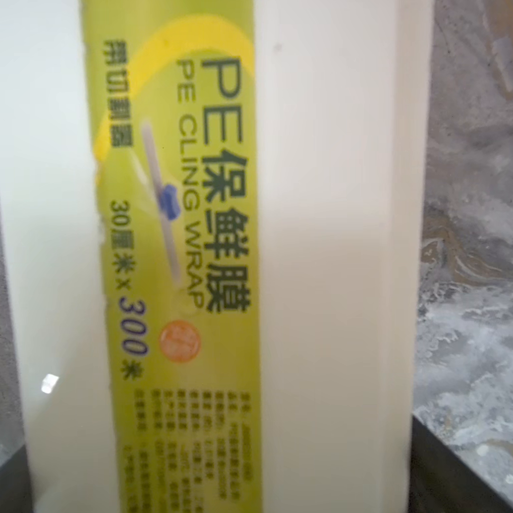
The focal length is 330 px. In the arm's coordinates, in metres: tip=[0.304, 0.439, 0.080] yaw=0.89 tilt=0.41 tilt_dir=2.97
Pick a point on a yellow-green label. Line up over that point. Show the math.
Yellow-green label: at (160, 169)
Where the gripper would land: (235, 428)
Error right in the picture ≈ -0.007 m
Error up in the picture ≈ 0.065 m
Picture right, in the arm's axes = (cos(yaw), sin(yaw)) = (cos(0.89), sin(0.89)) = (0.629, 0.777)
Picture up, in the arm's axes = (-sin(yaw), cos(yaw)) = (-0.777, 0.629)
Move = error right · picture right + error up · picture up = -0.007 · (0.629, 0.777) + 0.065 · (-0.777, 0.629) = (-0.055, 0.035) m
New position = tip + move = (0.304, 0.439) + (-0.055, 0.035) = (0.249, 0.474) m
Length of the move = √((-0.055)² + 0.035²) = 0.065 m
Lined up to begin with (within 0.02 m)? 0.065 ≥ 0.02, so no
